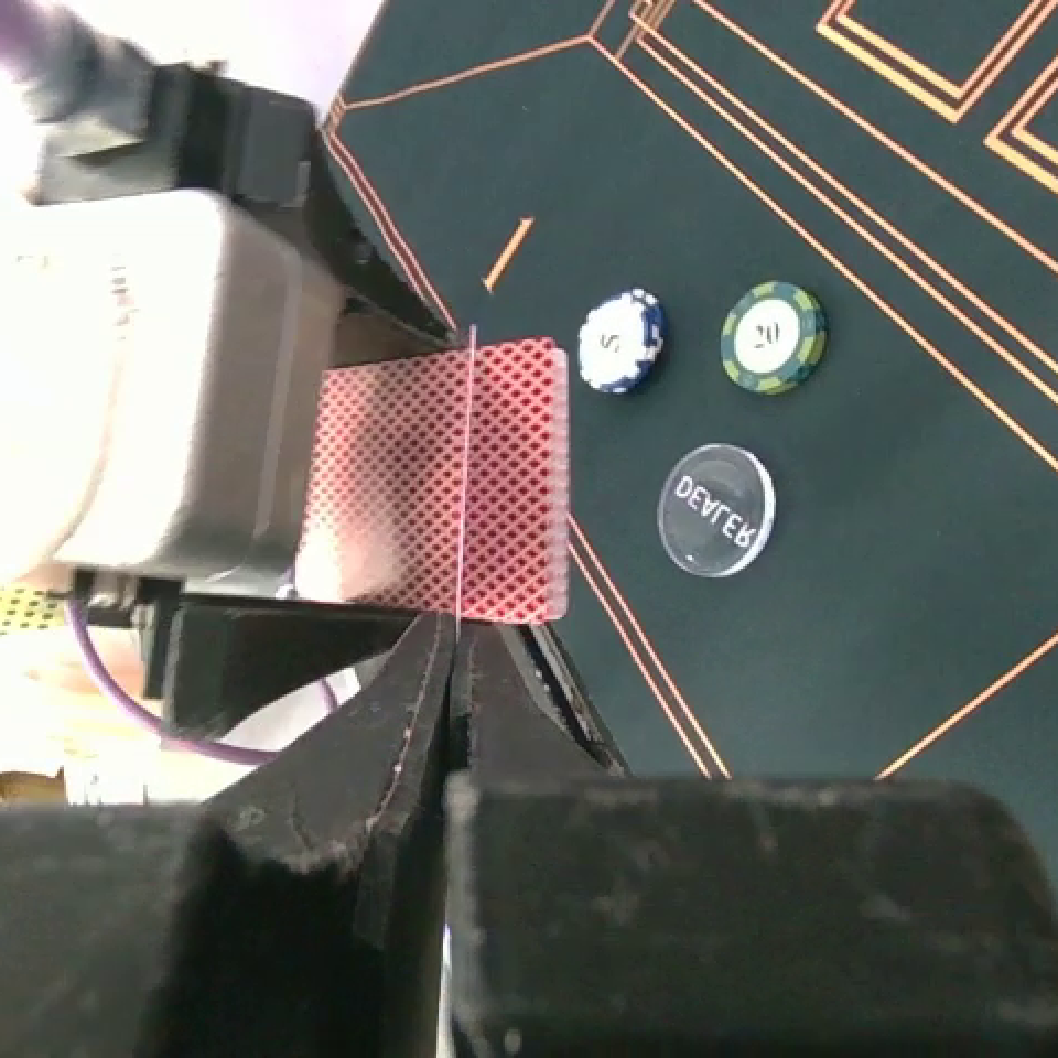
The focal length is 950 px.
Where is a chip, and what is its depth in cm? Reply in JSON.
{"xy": [774, 336], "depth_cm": 34.1}
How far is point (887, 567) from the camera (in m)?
0.305
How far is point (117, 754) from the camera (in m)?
0.715
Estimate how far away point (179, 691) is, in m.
0.161
